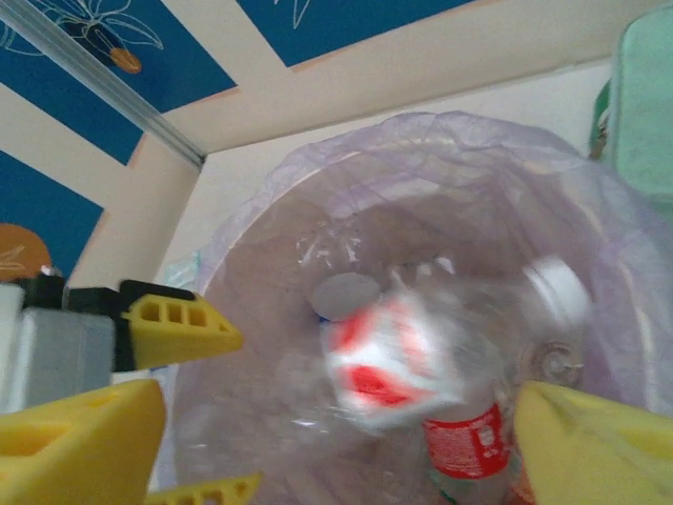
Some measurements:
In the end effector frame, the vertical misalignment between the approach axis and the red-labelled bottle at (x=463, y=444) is 18.1 cm down.
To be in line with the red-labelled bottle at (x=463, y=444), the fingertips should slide 8.9 cm to the right.
